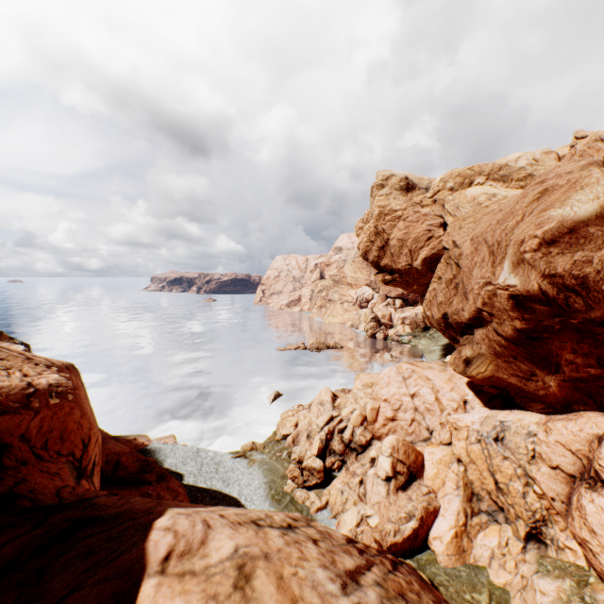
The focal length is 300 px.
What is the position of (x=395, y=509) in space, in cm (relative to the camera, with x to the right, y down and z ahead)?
(709, 1564, 2280)

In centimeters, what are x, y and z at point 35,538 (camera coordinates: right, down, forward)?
(-536, 475, 607)

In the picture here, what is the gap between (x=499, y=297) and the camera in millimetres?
17922

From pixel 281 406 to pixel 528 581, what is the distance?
31847 millimetres

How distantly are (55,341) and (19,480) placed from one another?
300ft

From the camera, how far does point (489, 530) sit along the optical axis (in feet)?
69.8

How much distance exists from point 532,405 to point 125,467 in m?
30.0

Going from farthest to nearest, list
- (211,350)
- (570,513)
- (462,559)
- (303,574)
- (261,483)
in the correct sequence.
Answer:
(211,350) > (261,483) > (462,559) > (570,513) > (303,574)

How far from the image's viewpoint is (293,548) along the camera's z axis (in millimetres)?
5547

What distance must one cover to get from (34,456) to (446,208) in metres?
59.3

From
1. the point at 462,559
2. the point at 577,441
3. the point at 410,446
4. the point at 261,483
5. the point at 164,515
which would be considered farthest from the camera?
the point at 261,483

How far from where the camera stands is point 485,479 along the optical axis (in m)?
21.7

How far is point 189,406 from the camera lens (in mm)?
44562

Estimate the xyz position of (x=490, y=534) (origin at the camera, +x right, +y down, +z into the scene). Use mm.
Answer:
(13102, 16189, 21016)

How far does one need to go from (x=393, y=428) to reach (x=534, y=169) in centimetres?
5198

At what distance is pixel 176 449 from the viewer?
33.1m

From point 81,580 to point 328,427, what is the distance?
28353 millimetres

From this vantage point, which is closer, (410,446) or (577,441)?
(577,441)

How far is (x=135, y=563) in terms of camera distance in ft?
15.4

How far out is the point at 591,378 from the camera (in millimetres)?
17359

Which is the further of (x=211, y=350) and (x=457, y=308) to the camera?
(x=211, y=350)

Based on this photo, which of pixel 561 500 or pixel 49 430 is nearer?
pixel 49 430

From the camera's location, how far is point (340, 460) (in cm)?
2970
